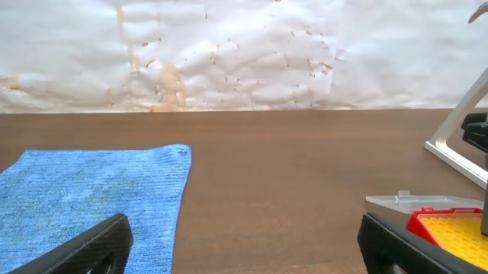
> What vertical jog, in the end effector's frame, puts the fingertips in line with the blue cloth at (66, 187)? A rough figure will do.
You'd move 15 cm down.
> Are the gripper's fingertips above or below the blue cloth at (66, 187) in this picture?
The gripper's fingertips appear below the blue cloth at (66, 187) in the picture.
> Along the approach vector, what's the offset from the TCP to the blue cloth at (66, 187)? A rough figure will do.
Around 20 cm forward.
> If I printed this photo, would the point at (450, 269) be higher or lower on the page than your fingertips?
In the photo, the point at (450, 269) appears lower than the fingertips.
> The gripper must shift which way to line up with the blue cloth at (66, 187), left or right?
Going by the photo, left.
